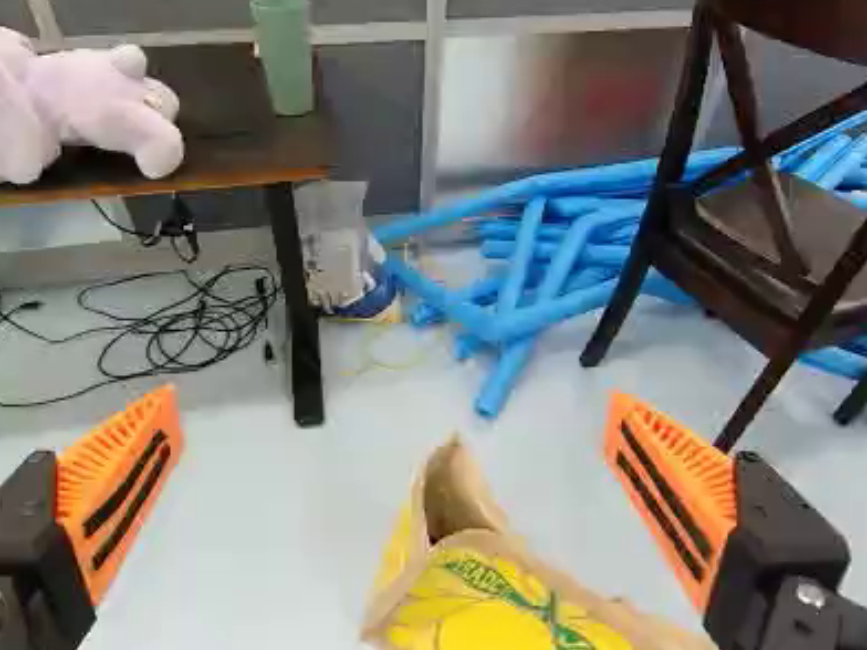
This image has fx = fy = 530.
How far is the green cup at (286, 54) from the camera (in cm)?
83.8
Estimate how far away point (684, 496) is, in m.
0.131
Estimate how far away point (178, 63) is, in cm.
110.4
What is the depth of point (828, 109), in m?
0.634
